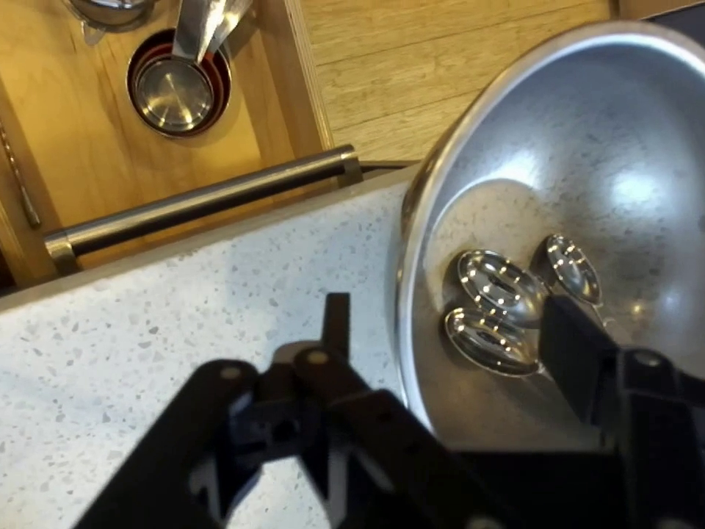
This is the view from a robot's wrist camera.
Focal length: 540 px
The range from the camera to the spot at (576, 331) is one hundred forty-two millimetres.
The distance from the spot at (427, 26) to the spot at (325, 143) is eight hundred ninety-two millimetres.
The spot at (576, 331) and the spot at (222, 120) are four hundred thirty-five millimetres apart.
Taking depth into account, the spot at (125, 44) and the spot at (479, 320) are three hundred ninety-seven millimetres apart.
Comparing the spot at (125, 44) and the spot at (427, 26), the more distant object is the spot at (427, 26).
The picture puts the spot at (479, 320) at a depth of two hundred forty-three millimetres.
The spot at (222, 120) sits five hundred six millimetres from the camera.
